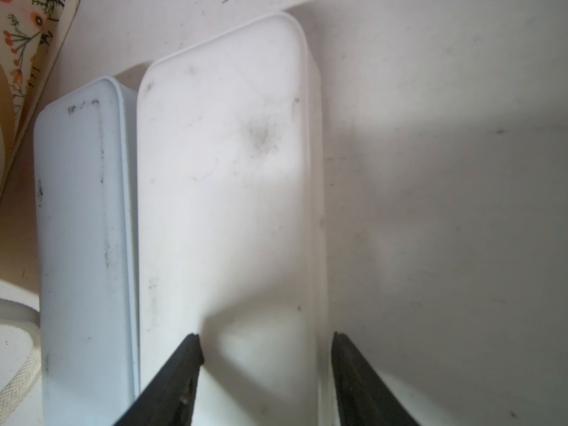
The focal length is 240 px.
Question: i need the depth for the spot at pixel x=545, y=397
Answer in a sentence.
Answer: The spot at pixel x=545, y=397 lies at roughly 8.8 centimetres from the camera.

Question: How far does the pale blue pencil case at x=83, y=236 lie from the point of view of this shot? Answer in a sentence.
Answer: From the lens, the pale blue pencil case at x=83, y=236 is about 13.3 centimetres away.

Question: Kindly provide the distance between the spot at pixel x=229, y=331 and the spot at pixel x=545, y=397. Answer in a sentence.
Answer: The spot at pixel x=229, y=331 and the spot at pixel x=545, y=397 sit about 11.1 centimetres from each other.

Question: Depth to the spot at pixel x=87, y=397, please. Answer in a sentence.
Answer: The camera depth at the spot at pixel x=87, y=397 is 13.0 centimetres.

